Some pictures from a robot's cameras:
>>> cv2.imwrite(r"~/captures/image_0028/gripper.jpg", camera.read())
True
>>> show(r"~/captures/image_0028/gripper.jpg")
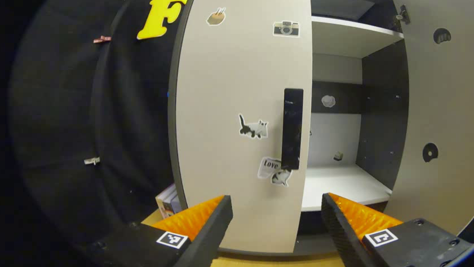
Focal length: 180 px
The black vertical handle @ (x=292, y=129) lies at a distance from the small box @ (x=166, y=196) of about fifty-one centimetres.
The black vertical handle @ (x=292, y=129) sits twenty-seven centimetres from the camera.
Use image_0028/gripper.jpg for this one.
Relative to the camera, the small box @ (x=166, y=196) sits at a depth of fifty-six centimetres.
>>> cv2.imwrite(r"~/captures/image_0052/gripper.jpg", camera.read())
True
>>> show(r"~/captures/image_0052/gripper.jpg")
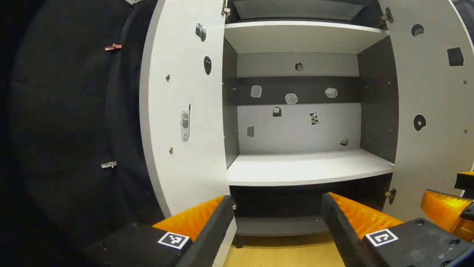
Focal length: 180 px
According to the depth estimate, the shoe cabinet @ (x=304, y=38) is forty-five centimetres from the camera.
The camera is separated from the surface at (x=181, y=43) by twenty-two centimetres.
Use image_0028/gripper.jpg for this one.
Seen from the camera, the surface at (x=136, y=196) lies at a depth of ninety-one centimetres.
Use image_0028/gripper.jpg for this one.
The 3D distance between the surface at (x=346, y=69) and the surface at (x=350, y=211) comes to sixty-one centimetres.
